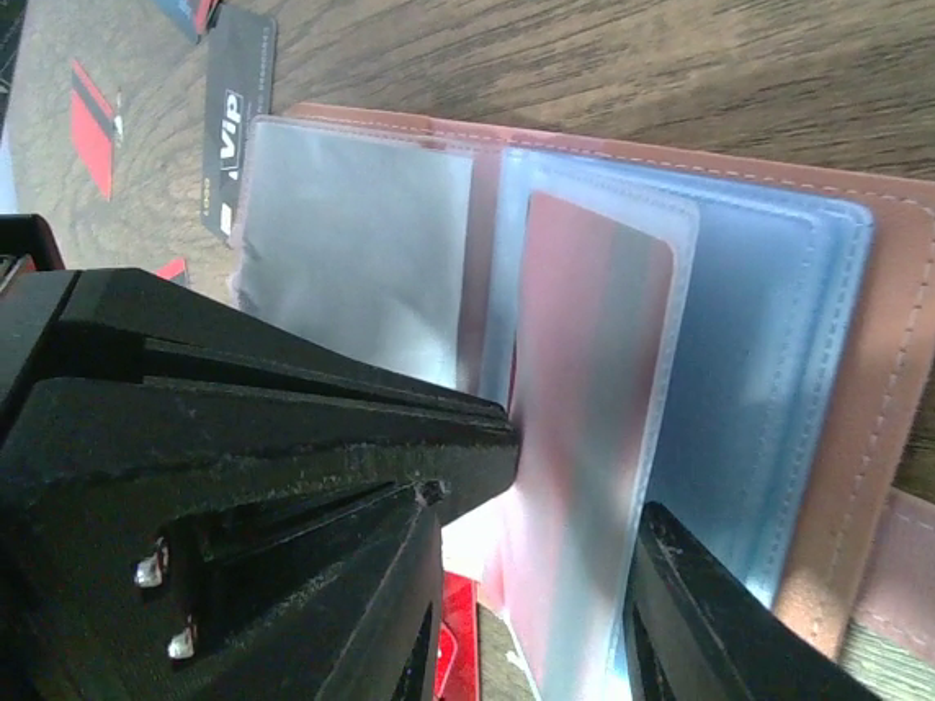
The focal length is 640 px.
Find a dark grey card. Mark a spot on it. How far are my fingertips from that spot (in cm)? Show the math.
Where the fingertips would meet: pixel (530, 539), depth ≈ 9.5 cm
Dark grey card: pixel (241, 43), depth ≈ 21.8 cm
Ahead = object depth − fingertip depth = 21.8 − 9.5 = 12.3 cm
Right of the fingertips ≈ -9.8 cm
Down from the fingertips ≈ -12.6 cm
Straight-line distance = √(ahead² + right² + down²) = √(12.3² + (-9.8)² + (-12.6)²) = 20.2 cm
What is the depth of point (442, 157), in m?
0.137
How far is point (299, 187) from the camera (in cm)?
16.0
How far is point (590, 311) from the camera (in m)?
0.099
